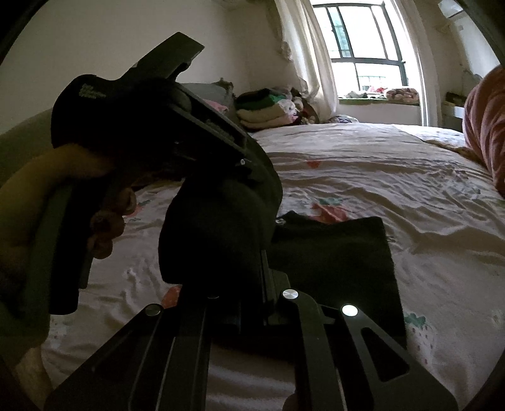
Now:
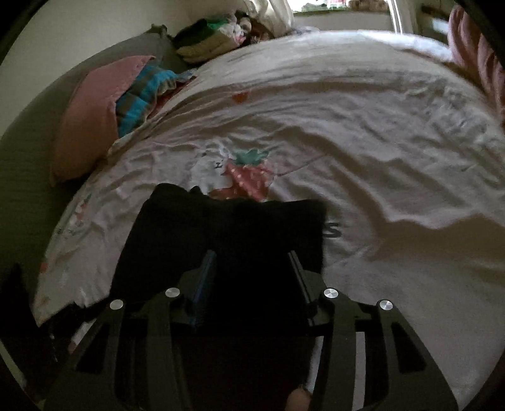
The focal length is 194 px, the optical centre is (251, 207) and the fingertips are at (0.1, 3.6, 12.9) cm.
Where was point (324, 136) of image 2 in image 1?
[379, 194]
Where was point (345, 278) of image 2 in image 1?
[402, 260]
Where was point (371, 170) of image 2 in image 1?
[407, 212]
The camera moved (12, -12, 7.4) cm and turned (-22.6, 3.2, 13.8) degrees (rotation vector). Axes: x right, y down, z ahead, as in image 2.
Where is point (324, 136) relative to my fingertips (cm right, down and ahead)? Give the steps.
In image 1: (379, 194)
Lens distortion: too large to triangulate
Estimated depth ~ 22.6 cm
Right of the camera ~ 9.4 cm
Down from the camera ~ -9.2 cm
Offset = (right, down, depth) - fingertips = (9.4, -9.2, 22.6) - (0.1, 3.6, 12.9) = (9.3, -12.8, 9.7) cm
Between the fingers? no
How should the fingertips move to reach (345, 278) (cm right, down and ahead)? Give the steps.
In image 1: (402, 260)
Lens distortion: noticeable, but triangulation still works here
Without the rotation = (402, 260) rotated by (22.6, -3.2, -13.8) degrees = (385, 147)
Parallax in y = 147 - 278 = -131 px
Pixels from centre = 147 - 207 = -60 px
Depth = (focal length * move down - pixels from centre * move ahead) / parallax = (194 * (-12) - (-60) * 7.4) / (-131) = (-2328 - (-444)) / (-131) = -1884 / (-131) = 14.4 cm
Right of the camera ~ 8.1 cm
Down from the camera ~ 6.1 cm
Offset = (right, down, depth) - fingertips = (8.1, 6.1, 14.4) - (0.1, 3.6, 12.9) = (8.0, 2.5, 1.5) cm
Between the fingers? no
